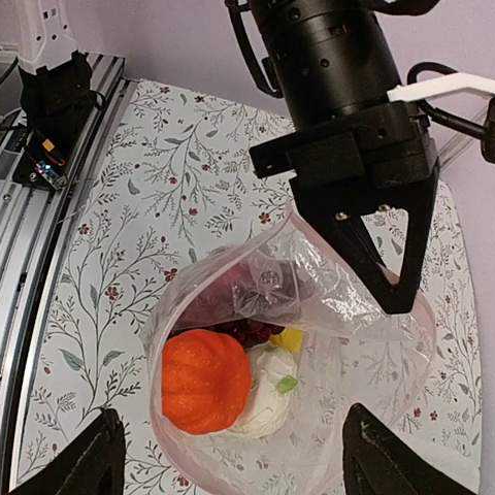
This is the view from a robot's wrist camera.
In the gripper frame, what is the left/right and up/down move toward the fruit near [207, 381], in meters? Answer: 0.015 to the left and 0.090 down
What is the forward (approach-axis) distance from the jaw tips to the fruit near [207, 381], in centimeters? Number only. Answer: 10.2
